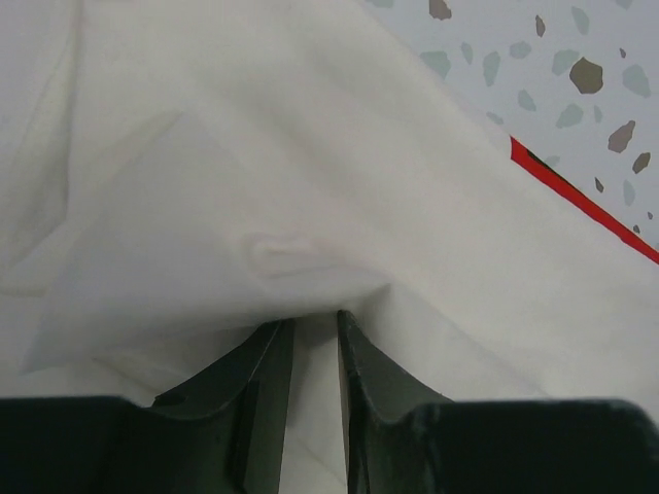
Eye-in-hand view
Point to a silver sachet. not visible
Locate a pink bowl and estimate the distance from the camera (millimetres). no pink bowl in this image
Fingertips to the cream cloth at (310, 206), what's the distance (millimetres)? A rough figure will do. 42 mm
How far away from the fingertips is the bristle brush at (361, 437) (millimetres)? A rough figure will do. not found
